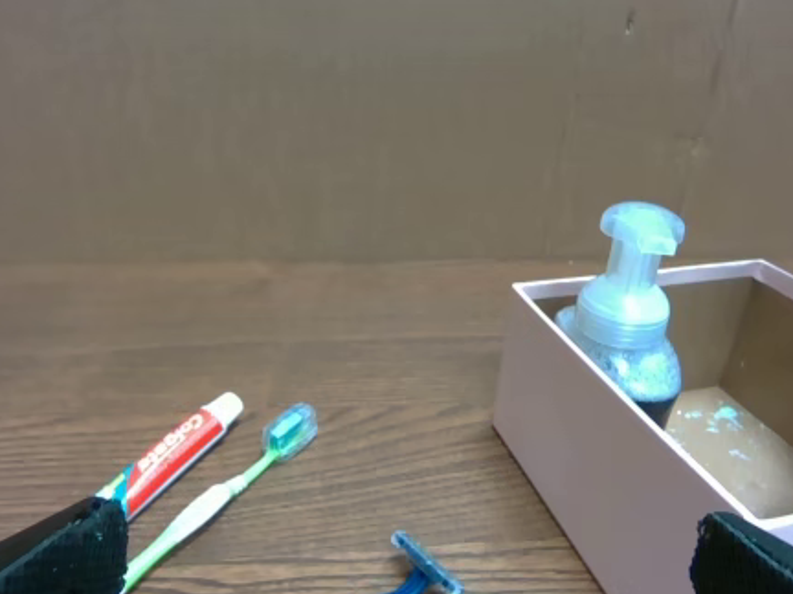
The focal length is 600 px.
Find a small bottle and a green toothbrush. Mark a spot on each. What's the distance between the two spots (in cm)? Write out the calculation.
Small bottle: at (615, 319), depth ≈ 27.7 cm
Green toothbrush: at (289, 431), depth ≈ 35.1 cm
Offset across the image ≈ 17.9 cm
Depth offset = 35.1 - 27.7 = 7.4 cm
Straight-line distance = √(offset across the image² + depth offset²) = √(17.9² + 7.4²) = 19.4 cm
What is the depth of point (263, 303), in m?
0.530
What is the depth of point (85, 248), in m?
0.584
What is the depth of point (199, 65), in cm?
51.1
